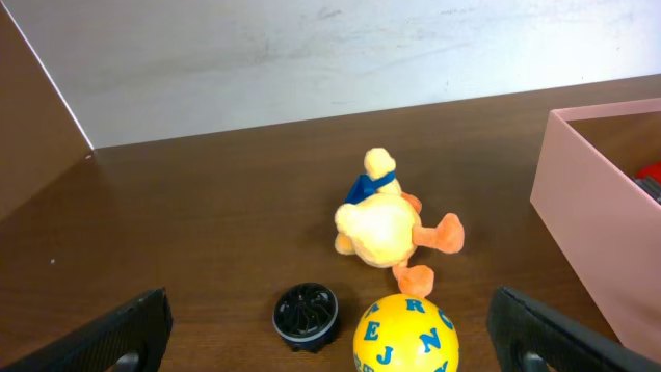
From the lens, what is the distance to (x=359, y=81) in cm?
58.6

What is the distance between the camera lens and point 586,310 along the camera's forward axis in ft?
0.818

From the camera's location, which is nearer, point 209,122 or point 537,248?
point 537,248

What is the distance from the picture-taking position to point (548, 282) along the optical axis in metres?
0.274

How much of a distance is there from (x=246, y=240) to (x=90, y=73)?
1.595 feet

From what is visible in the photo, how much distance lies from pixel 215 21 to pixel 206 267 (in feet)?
1.329

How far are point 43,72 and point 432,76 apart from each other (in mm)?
693

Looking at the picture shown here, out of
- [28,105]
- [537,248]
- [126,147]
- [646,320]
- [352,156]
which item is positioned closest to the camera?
[646,320]

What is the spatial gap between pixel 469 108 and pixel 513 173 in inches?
7.80

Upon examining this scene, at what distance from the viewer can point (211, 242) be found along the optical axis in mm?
385

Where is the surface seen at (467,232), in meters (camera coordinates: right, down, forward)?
(0.136, 0.046, 0.335)

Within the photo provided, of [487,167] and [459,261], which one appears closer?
[459,261]

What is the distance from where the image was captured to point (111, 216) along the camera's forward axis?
46.7 centimetres

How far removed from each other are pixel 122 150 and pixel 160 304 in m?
0.679

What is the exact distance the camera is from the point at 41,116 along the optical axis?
591 millimetres

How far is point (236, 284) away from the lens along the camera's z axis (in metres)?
0.328

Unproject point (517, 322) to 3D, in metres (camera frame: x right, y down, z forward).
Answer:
(0.045, 0.033, 0.081)

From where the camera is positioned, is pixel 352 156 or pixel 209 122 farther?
pixel 209 122

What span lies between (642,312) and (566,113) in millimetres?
170

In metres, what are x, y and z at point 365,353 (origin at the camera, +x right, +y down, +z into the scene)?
(0.022, 0.105, 0.209)

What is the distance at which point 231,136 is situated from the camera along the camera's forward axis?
623 millimetres

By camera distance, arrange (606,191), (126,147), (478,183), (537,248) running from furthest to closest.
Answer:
(126,147) > (478,183) > (537,248) > (606,191)

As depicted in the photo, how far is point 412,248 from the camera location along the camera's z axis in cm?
28.9
